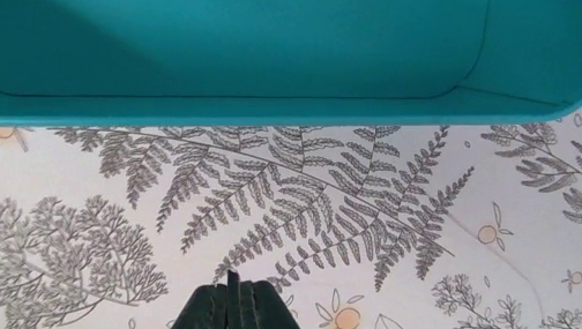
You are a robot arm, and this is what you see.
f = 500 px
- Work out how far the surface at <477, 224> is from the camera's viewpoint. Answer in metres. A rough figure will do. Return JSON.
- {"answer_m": 0.21}
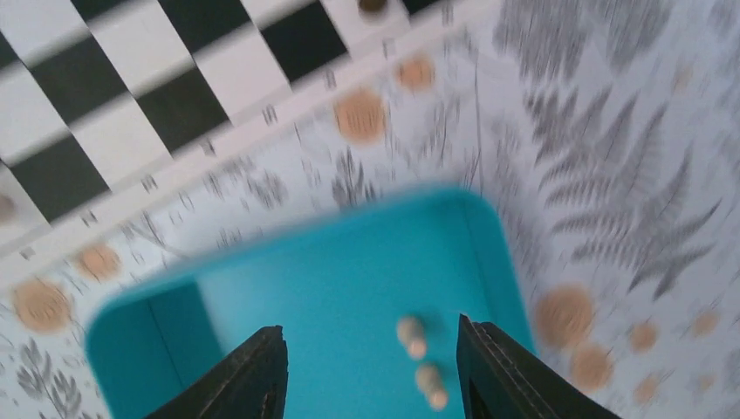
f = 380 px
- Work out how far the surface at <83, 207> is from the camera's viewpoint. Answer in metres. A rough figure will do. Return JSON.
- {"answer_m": 0.20}
